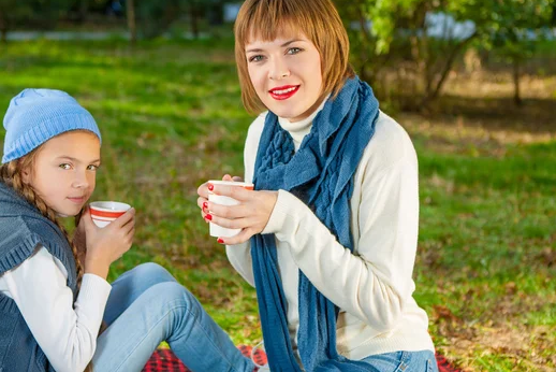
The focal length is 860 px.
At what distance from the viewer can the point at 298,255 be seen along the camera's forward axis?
8.07ft

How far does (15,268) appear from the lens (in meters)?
2.60

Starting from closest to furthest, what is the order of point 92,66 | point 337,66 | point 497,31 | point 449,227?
point 337,66, point 449,227, point 497,31, point 92,66

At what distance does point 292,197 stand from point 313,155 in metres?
0.26

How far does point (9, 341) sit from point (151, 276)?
0.68 meters

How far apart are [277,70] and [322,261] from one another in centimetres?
61

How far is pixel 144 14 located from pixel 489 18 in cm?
1332

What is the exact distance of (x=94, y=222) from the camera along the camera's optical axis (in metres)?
2.85

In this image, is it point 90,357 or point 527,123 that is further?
point 527,123

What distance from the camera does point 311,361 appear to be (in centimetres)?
263

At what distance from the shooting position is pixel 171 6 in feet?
71.4

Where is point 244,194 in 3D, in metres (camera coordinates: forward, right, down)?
(2.37, -0.09, 0.02)

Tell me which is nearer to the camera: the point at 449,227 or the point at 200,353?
the point at 200,353

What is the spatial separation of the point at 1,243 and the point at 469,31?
8.92 metres

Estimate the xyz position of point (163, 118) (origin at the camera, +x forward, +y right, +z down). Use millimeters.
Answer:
(10062, -1346, -790)

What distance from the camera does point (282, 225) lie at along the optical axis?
2426 mm

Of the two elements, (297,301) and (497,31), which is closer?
(297,301)

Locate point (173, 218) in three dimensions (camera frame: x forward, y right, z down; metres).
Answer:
(6.22, -0.76, 0.24)

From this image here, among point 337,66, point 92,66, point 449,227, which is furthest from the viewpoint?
point 92,66

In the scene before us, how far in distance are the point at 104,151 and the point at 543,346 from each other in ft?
16.8

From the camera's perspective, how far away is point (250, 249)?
9.55 feet

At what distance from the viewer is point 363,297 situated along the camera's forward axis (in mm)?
2484

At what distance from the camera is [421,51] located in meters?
10.7
